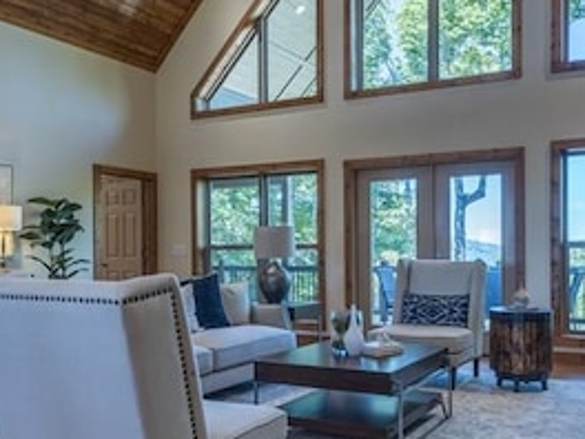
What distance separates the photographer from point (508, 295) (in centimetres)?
616

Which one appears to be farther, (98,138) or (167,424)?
(98,138)

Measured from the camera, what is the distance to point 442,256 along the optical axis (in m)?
6.58

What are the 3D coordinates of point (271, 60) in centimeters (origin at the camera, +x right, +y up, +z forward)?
(-21, 190, 798)

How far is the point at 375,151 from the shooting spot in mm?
6938

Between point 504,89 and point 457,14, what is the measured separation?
1017 millimetres

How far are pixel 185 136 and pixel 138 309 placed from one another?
6.66 m

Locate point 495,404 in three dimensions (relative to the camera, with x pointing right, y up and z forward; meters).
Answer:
(1.42, -1.29, 4.29)

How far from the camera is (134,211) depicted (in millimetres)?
8453

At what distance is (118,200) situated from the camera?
324 inches

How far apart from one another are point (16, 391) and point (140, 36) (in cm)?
658

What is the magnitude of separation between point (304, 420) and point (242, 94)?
17.4 feet

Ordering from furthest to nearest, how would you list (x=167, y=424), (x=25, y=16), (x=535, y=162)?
(x=25, y=16)
(x=535, y=162)
(x=167, y=424)

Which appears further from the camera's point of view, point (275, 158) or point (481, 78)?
point (275, 158)

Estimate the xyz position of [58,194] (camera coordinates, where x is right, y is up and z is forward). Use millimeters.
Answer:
(-2524, 260, 7471)

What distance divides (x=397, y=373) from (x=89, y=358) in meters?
1.75

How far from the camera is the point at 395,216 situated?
694 cm

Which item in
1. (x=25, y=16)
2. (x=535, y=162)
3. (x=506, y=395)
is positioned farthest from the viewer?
(x=25, y=16)

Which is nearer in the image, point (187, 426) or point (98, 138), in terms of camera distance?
point (187, 426)

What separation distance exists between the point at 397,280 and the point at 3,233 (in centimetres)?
400

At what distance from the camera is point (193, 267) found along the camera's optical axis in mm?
8310

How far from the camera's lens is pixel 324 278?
724 centimetres

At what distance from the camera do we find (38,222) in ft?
23.7
